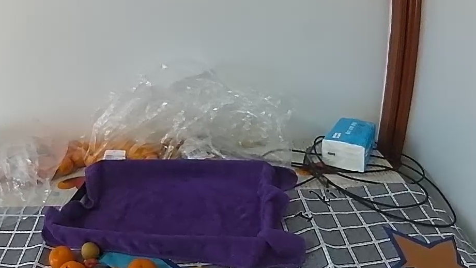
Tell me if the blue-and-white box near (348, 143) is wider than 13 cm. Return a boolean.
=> False
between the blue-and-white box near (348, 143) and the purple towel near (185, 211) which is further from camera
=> blue-and-white box
